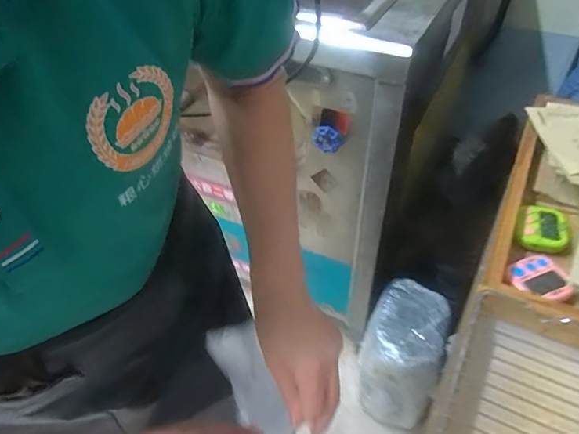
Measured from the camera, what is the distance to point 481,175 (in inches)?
66.34

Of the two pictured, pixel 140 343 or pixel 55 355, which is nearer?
pixel 55 355

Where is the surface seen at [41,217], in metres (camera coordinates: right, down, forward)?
(-0.120, 0.000, 0.224)

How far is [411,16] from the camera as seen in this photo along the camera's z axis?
789mm

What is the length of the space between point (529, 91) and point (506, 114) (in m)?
0.099

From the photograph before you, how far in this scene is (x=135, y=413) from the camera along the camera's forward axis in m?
0.540

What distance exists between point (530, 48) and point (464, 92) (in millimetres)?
247

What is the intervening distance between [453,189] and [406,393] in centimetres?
86.8

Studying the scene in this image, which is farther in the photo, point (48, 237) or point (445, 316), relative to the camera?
point (445, 316)

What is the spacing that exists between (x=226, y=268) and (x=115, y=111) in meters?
0.395

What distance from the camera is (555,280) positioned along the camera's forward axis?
562mm

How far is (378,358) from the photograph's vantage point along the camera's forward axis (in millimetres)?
1029

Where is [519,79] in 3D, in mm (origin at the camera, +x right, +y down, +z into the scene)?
(782, -468, 1621)

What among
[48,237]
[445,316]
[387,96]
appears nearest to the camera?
[48,237]

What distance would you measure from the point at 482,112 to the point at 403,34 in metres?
1.099

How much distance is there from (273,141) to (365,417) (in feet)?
3.349

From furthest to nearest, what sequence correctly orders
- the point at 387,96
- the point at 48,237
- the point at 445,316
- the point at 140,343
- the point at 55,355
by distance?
the point at 445,316, the point at 387,96, the point at 140,343, the point at 55,355, the point at 48,237

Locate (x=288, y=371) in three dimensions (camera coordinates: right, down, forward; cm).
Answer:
(-0.1, 13.4, 40.8)

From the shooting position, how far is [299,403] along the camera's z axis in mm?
404

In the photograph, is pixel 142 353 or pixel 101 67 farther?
pixel 142 353

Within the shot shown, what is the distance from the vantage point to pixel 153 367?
1.784 feet

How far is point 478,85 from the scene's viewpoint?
1713 millimetres

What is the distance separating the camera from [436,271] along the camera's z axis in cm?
120.7
